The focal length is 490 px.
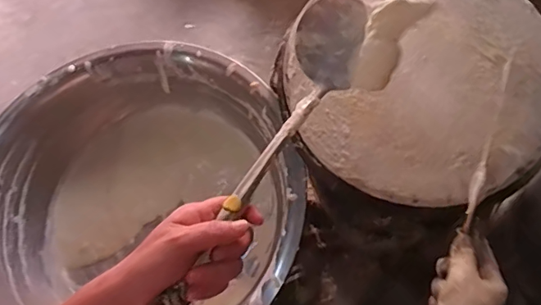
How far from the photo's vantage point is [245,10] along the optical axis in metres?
1.814

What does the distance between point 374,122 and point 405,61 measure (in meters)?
0.099

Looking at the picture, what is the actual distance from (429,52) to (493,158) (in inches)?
6.81

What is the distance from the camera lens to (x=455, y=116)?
2.095ft

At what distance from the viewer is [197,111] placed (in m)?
1.017

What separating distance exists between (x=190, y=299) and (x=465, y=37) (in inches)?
20.59

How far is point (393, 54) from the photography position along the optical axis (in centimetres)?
45.9

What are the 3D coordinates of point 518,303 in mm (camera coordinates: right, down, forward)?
(457, 280, 859)

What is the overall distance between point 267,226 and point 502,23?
1.784 feet

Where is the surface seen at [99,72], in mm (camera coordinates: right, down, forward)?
(-310, -148, 946)

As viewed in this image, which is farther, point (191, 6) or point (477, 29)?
point (191, 6)

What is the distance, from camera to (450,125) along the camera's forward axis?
638 mm

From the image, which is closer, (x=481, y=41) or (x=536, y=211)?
(x=481, y=41)

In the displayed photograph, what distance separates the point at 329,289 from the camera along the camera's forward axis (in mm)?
1456

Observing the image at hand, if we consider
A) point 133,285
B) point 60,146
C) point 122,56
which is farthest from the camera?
point 60,146

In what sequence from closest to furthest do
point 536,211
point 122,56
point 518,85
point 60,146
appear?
point 518,85 < point 536,211 < point 122,56 < point 60,146

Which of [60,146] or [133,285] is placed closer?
[133,285]

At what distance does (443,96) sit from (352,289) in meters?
0.924

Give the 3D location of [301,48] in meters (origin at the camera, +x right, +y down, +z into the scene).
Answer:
(0.035, -0.114, 0.537)

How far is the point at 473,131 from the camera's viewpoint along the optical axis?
0.632 m

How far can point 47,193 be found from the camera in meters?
1.029

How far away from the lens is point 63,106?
98.6 centimetres

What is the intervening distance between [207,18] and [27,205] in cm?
103.0
